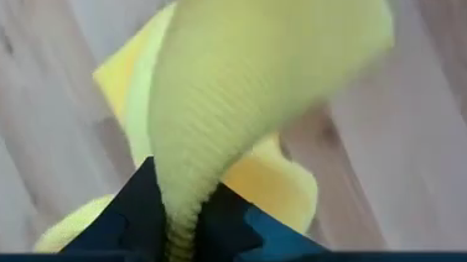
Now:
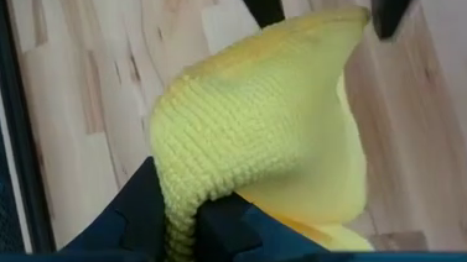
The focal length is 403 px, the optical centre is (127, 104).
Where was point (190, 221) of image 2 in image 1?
on the gripper
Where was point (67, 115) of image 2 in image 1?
out of view
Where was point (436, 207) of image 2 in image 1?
[293, 119]
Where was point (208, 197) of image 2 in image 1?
on the gripper
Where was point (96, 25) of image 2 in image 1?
out of view
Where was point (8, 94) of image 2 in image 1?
out of view
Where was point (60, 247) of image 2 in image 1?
out of view
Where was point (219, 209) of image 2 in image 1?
on the gripper
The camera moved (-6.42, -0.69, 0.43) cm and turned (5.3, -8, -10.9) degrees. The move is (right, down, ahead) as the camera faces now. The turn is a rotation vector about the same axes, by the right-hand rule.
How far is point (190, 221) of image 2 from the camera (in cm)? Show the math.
In image 1: it moves with the camera, so can't triangulate
Estimated depth ≈ 7.8 cm
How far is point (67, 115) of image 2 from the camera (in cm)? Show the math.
In image 1: out of view, so can't triangulate
Estimated depth ≈ 46.0 cm
